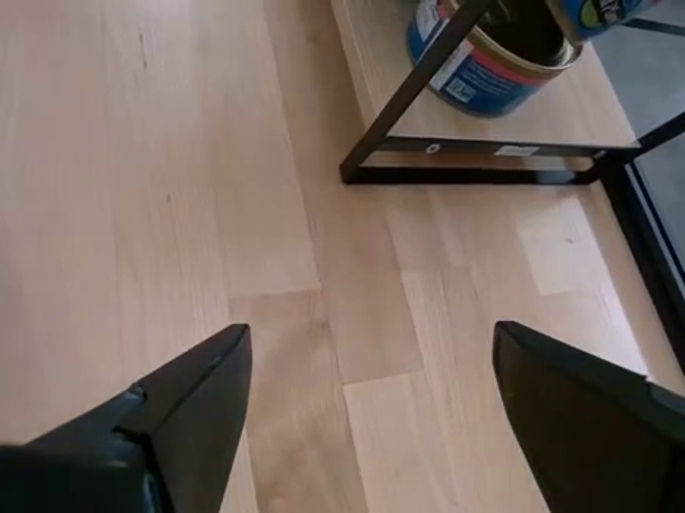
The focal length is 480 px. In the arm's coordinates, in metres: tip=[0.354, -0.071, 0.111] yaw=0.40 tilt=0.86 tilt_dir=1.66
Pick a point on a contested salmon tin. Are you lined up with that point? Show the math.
Contested salmon tin: pixel (515, 52)
Going straight down, the gripper lands at: (262, 414)
Gap right in the image ~ 0.093 m
Gap up in the image ~ 0.159 m
Image right, in the arm's axes = (cos(yaw), sin(yaw)) = (cos(0.40), sin(0.40)) = (0.921, 0.389)
Image up, in the arm's axes = (-sin(yaw), cos(yaw)) = (-0.389, 0.921)
Move = gap right * image right + gap up * image up = 0.093 * (0.921, 0.389) + 0.159 * (-0.389, 0.921) = (0.024, 0.183) m
Target = tip + move = (0.354, -0.071) + (0.024, 0.183) = (0.378, 0.112) m
Distance to move = sqrt(0.024**2 + 0.183**2) = 0.185 m
Lined up (within 0.02 m)? 0.185 >= 0.02, so no
